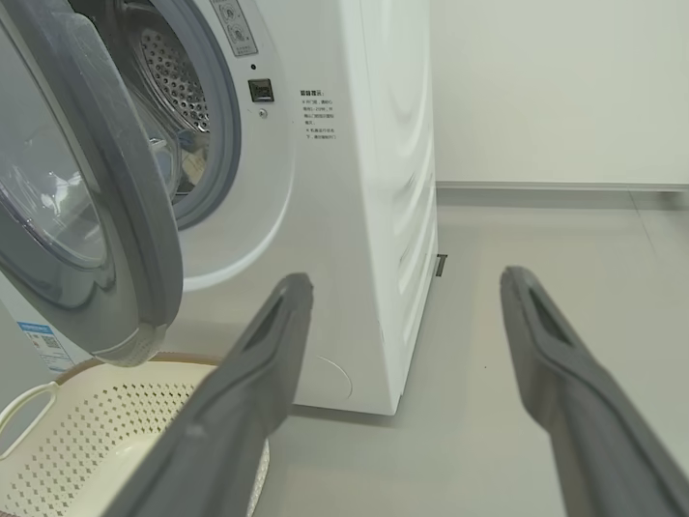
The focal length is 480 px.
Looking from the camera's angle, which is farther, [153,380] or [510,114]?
[510,114]

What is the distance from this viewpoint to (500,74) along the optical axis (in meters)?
0.99

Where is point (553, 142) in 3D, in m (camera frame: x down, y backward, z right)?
(-0.264, -1.042, 0.475)

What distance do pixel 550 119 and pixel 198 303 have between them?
824mm

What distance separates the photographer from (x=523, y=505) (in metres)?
0.57

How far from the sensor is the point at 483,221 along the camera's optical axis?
1.12 m

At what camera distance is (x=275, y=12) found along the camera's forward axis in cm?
39.7

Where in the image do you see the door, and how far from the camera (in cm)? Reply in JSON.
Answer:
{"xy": [109, 195], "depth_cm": 32.6}

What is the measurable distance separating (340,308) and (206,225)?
7.26 inches

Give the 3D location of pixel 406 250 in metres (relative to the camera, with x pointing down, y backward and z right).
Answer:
(-0.010, -0.653, 0.084)

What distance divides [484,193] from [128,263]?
3.381ft

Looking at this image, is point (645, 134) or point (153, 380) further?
point (645, 134)

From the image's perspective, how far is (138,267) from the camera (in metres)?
0.36

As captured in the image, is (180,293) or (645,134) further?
(645,134)

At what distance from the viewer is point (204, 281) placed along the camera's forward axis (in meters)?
0.62

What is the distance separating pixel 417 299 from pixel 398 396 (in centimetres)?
17.3

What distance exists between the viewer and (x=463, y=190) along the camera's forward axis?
1262mm

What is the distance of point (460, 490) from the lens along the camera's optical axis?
597mm
